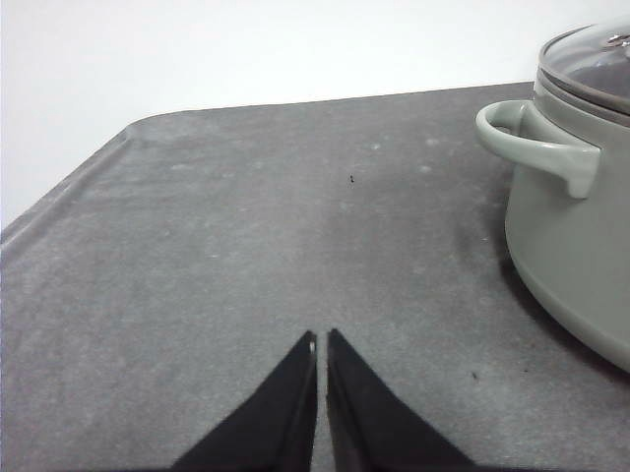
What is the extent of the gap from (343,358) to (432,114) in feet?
1.851

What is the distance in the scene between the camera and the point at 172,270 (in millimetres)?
364

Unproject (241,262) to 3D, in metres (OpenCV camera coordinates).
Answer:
(-0.070, 0.022, 0.365)

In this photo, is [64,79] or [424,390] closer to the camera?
[424,390]

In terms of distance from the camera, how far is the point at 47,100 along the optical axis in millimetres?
735

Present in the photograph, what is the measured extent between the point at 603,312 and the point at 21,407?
32.3 centimetres

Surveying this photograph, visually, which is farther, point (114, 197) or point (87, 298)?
point (114, 197)

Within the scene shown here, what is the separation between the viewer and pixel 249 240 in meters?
0.392

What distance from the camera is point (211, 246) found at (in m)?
0.390

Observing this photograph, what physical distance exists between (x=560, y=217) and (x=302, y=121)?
0.481m

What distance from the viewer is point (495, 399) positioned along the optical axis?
23.7 centimetres

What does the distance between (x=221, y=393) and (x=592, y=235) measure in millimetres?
211

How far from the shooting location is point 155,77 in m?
0.710

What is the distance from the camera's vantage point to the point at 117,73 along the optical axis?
0.710m

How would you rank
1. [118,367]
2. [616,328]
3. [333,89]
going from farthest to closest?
[333,89] → [118,367] → [616,328]

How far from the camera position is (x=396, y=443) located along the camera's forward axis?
0.074 metres

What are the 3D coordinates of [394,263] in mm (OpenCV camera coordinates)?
(52, 22, 345)

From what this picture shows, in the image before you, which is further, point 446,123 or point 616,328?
point 446,123

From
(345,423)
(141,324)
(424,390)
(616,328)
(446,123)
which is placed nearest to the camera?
(345,423)

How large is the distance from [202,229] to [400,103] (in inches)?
15.45

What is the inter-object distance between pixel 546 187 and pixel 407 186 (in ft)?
0.738

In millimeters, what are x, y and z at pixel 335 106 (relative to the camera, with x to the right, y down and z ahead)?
(12, -200, 696)

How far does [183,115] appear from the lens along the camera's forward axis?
739 millimetres
